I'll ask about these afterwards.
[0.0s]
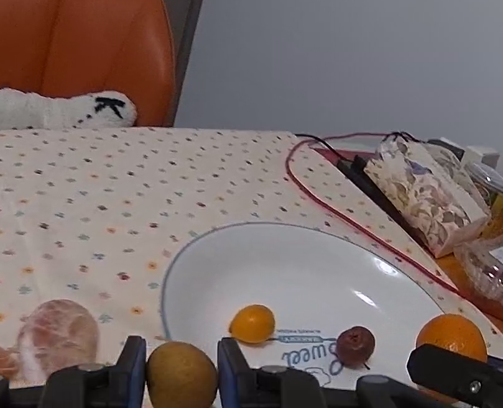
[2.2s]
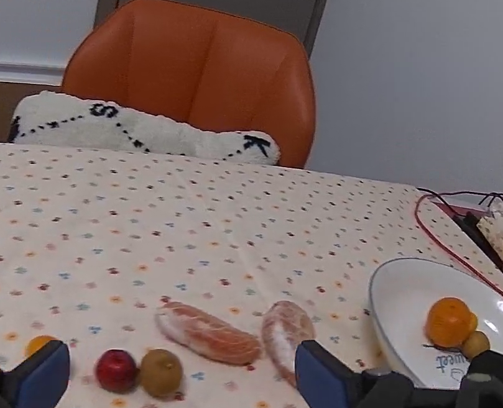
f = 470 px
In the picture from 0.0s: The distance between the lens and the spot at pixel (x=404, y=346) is 308 mm.
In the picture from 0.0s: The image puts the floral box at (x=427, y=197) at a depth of 478 mm.
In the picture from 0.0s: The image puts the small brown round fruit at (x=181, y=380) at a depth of 131 mm.
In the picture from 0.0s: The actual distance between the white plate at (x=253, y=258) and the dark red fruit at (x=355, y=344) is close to 95 mm.
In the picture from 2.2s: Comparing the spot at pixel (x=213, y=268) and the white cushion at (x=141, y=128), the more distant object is the white cushion at (x=141, y=128).
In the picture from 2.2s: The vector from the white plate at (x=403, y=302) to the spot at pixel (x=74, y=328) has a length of 275 mm.
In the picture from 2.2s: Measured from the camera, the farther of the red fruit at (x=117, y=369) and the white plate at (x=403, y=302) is the white plate.
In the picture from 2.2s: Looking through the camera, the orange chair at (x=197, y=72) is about 882 mm away.
